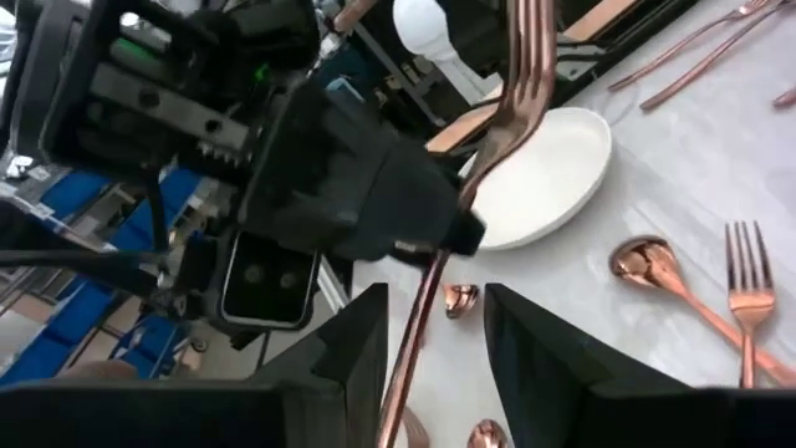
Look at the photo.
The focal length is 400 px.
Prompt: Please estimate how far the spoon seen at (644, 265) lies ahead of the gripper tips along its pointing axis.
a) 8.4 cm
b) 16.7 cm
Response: b)

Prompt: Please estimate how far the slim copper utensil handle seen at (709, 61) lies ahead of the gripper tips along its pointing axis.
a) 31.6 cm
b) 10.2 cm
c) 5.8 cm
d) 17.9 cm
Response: a)

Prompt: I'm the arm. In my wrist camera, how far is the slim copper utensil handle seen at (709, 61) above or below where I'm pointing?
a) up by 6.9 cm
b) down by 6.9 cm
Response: a)

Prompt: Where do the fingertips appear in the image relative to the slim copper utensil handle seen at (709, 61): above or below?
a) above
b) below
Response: b)

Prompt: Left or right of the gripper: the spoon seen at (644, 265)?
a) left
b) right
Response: b)

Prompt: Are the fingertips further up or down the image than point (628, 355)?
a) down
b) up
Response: b)

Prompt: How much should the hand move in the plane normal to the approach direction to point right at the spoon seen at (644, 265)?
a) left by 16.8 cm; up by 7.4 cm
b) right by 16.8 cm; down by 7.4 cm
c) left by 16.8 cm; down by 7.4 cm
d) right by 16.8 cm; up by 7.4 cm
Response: b)

